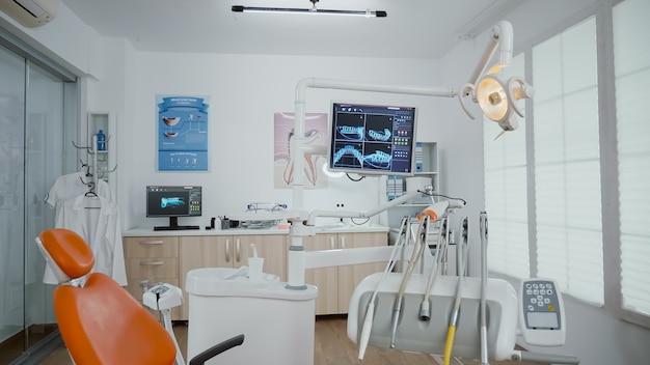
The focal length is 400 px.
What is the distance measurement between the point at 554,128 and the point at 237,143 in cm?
290

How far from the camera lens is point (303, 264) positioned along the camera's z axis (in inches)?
71.4

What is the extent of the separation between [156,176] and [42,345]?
68.0 inches

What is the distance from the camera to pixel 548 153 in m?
2.80

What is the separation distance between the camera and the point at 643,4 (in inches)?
81.8

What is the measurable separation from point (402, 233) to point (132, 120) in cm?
344

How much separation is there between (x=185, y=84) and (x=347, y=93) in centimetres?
171

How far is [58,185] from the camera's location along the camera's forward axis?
320 centimetres

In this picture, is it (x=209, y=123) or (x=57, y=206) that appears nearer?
(x=57, y=206)

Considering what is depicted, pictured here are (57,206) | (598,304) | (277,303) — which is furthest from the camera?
(57,206)

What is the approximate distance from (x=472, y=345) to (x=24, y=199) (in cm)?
318

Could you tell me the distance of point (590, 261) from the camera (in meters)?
2.45

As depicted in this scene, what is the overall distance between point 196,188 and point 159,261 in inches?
29.6

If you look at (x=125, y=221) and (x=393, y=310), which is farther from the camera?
(x=125, y=221)

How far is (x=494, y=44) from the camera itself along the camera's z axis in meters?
1.30

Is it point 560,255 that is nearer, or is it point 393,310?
point 393,310

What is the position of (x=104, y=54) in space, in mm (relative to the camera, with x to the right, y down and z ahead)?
(-2095, -1218, 3836)

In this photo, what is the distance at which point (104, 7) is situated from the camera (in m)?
3.21

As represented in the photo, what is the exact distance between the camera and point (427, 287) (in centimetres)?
130

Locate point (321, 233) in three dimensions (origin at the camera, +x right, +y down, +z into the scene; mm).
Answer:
(-34, 484, 3807)

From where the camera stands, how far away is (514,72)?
3.16 m

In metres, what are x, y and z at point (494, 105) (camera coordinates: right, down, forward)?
(0.53, -0.24, 1.25)

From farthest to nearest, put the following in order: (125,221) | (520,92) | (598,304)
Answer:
1. (125,221)
2. (598,304)
3. (520,92)
